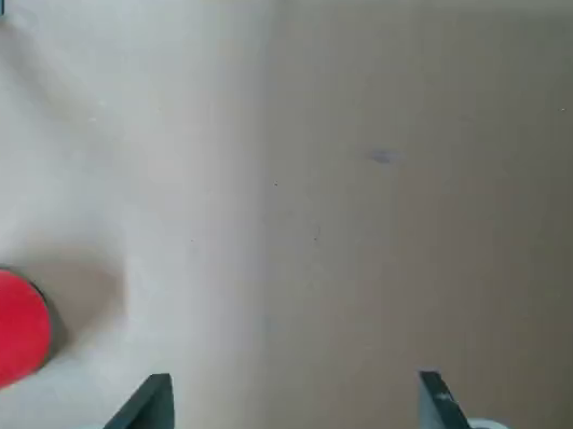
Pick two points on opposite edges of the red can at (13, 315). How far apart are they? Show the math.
Physical size ≈ 15.9 cm
Endpoints: (13, 273), (13, 382)
Size in pixels = 382 - 273 = 109 px
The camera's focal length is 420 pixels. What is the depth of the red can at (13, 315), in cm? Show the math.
Depth = focal length × physical size / size in pixels = 420 × 15.9 / 109 = 61.3 cm
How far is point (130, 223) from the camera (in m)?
0.645
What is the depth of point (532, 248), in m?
0.622
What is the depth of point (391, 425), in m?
0.645
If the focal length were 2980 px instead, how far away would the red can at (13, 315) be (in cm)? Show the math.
Depth = focal length × physical size / size in pixels = 2980 × 15.9 / 109 = 434.7 cm
